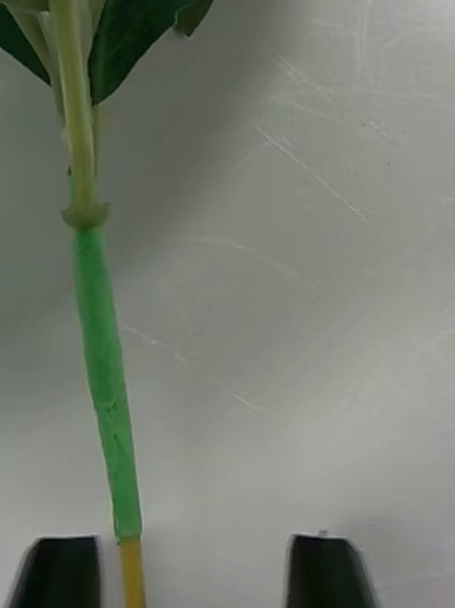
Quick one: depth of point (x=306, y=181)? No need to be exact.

14 cm

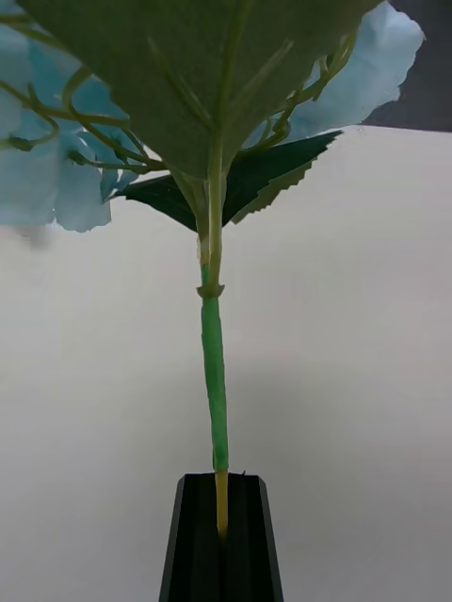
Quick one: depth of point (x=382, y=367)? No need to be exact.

35 cm

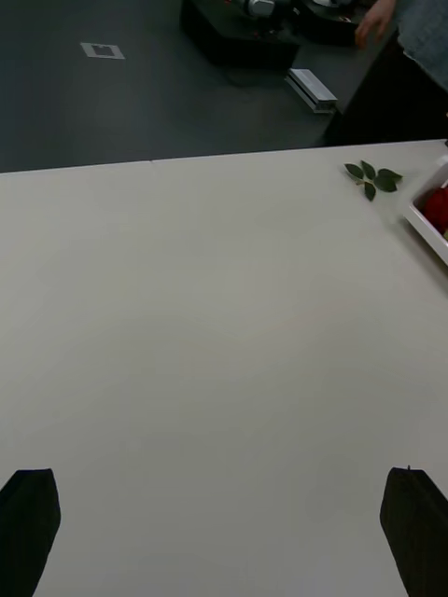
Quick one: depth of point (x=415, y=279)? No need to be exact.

60 cm

